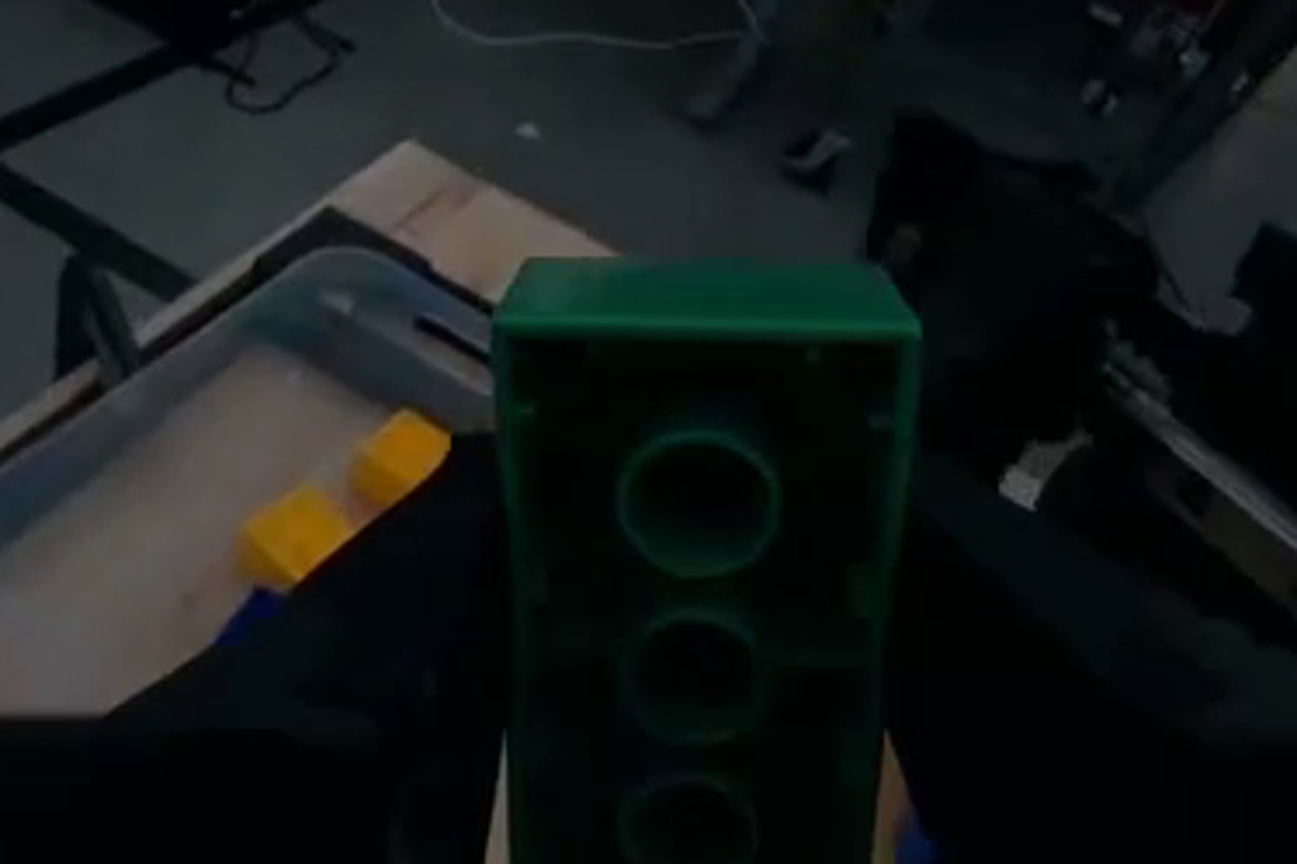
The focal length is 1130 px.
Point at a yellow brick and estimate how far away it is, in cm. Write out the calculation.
Location: (293, 536)
Edge pixels: (245, 575), (330, 503)
Apparent size = sqrt((330 - 245)**2 + (575 - 503)**2) = 111 px
Actual size ~ 3.8 cm
Depth = focal length * actual size / apparent size = 1130 * 3.8 / 111 = 38.7 cm
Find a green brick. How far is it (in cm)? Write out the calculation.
Location: (709, 383)
Edge pixels: (514, 591), (886, 591)
Apparent size = 886 - 514 = 372 px
Actual size ~ 2.9 cm
Depth = focal length * actual size / apparent size = 1130 * 2.9 / 372 = 8.8 cm
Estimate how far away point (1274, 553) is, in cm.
14.7
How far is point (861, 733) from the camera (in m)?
0.092
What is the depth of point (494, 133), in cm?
228.8
